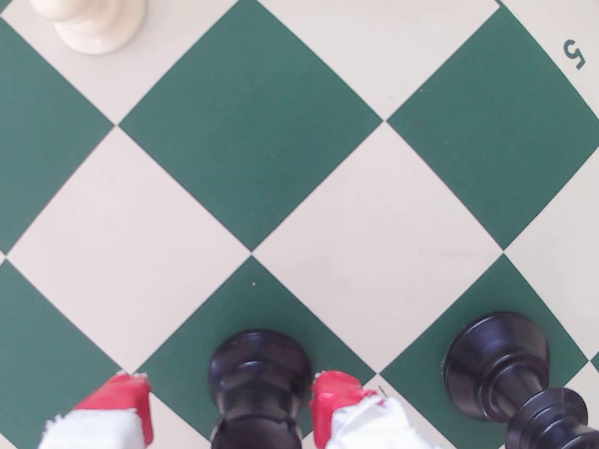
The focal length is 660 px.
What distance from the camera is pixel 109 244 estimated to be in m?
0.129

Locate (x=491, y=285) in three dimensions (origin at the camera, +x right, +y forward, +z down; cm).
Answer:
(4.1, 13.3, 1.2)

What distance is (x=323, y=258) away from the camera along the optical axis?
13.1 centimetres

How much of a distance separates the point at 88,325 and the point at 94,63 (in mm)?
55

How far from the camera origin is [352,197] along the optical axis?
12.9cm

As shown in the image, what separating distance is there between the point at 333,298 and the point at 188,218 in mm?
33

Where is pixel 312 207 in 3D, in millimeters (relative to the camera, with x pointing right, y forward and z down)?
(3, 129, -3)

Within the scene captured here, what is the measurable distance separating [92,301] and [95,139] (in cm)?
3.4

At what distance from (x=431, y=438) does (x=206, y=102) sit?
0.088 metres

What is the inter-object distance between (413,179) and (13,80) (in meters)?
0.084

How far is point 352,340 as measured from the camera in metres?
0.134

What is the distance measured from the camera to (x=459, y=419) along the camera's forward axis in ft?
0.455

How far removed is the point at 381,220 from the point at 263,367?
37 mm

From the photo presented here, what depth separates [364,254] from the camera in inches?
5.16

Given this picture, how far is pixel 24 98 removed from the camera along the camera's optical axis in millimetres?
123

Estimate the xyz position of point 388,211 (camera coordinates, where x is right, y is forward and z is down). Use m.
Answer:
(0.018, 0.130, -0.003)

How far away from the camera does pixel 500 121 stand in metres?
0.127

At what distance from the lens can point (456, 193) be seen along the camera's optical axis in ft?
0.424
